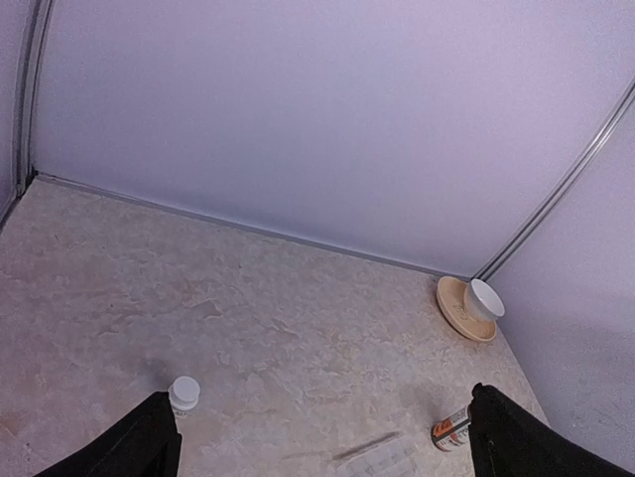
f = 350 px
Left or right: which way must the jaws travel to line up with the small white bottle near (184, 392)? left
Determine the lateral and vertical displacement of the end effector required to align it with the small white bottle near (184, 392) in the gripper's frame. left: 13.5 cm, down: 18.7 cm
